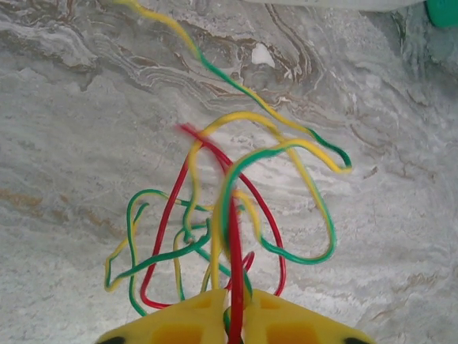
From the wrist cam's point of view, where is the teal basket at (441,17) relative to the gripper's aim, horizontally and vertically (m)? Needs 0.239 metres to the right and 0.099 metres up to point at the teal basket.
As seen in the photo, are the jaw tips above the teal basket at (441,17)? No.
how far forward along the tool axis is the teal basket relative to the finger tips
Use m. The teal basket: 0.339 metres.
